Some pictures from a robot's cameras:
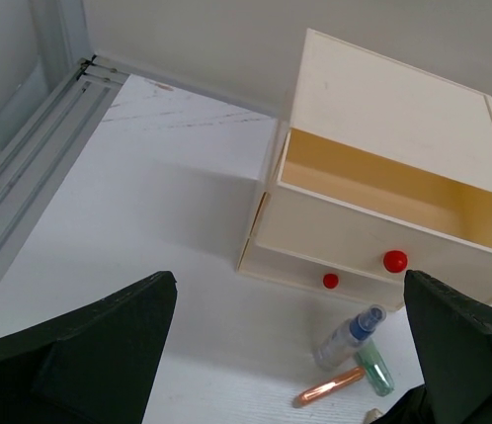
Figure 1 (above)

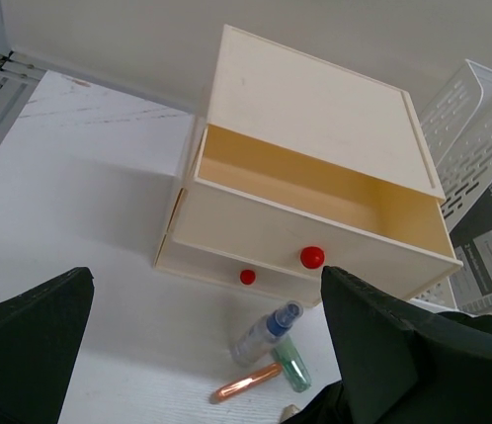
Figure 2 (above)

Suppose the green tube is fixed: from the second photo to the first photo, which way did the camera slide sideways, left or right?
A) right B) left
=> B
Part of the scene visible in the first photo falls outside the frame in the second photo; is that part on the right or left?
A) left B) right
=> A
